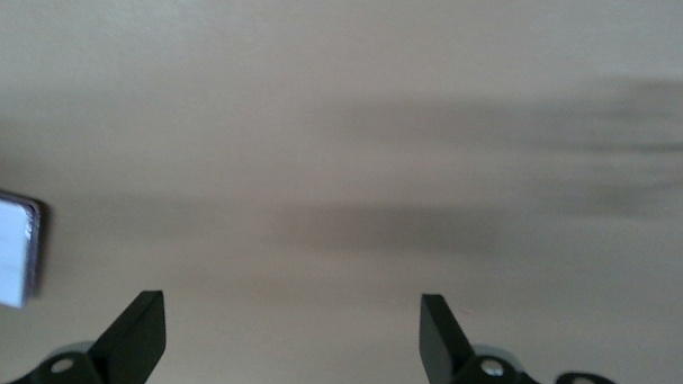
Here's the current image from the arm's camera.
Where's the phone relative to the claw, left or right? Left
Along the approach axis, how far is the phone ahead of the jaws? Round it. Don't use digits. Sixteen centimetres
